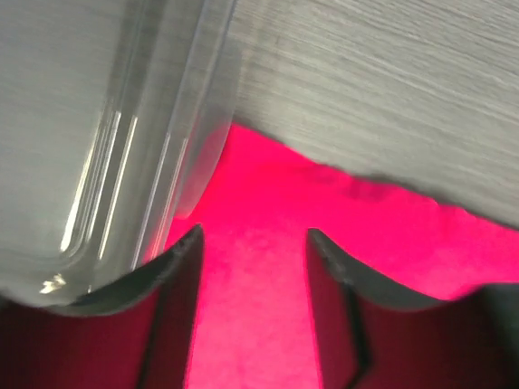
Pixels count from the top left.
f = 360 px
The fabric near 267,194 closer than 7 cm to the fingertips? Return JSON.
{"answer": false}

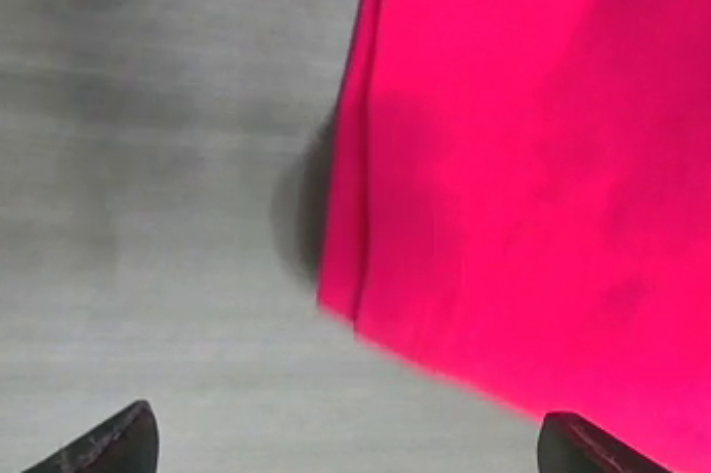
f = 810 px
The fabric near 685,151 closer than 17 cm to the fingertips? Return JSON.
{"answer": true}

